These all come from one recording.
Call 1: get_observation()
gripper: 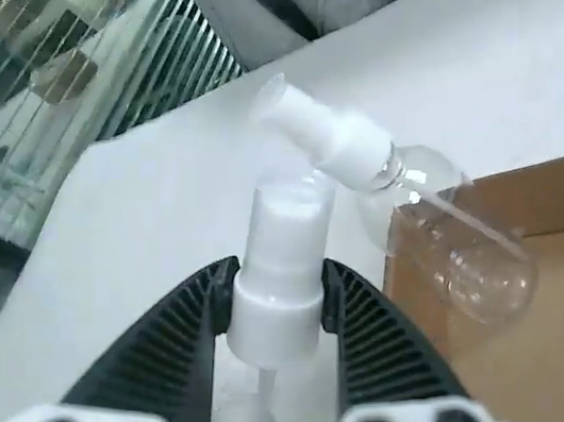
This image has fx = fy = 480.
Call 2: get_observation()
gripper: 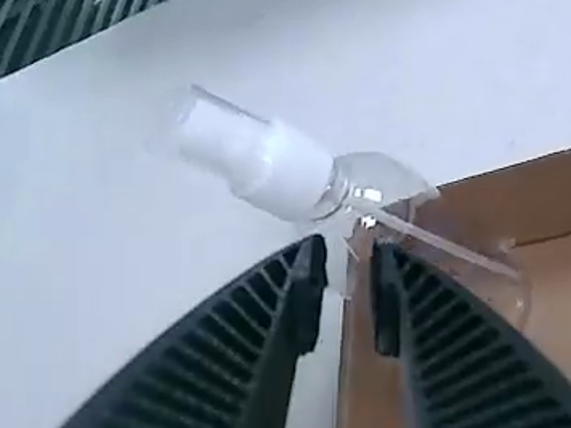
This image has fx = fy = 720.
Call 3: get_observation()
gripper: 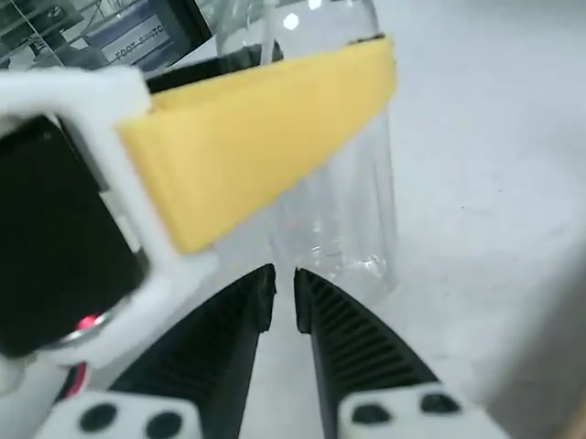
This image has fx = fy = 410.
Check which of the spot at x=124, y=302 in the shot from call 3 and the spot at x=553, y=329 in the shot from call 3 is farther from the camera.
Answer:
The spot at x=553, y=329 in the shot from call 3.
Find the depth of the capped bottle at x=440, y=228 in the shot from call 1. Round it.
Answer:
7 in.
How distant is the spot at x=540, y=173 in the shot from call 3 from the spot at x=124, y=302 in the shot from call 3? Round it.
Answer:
10 in.
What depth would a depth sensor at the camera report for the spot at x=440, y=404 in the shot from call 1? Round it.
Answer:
3 in.
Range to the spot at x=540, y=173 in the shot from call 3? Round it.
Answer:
10 in.
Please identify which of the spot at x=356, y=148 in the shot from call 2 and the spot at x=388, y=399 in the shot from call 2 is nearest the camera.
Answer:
The spot at x=388, y=399 in the shot from call 2.
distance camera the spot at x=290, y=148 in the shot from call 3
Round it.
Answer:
3 in.
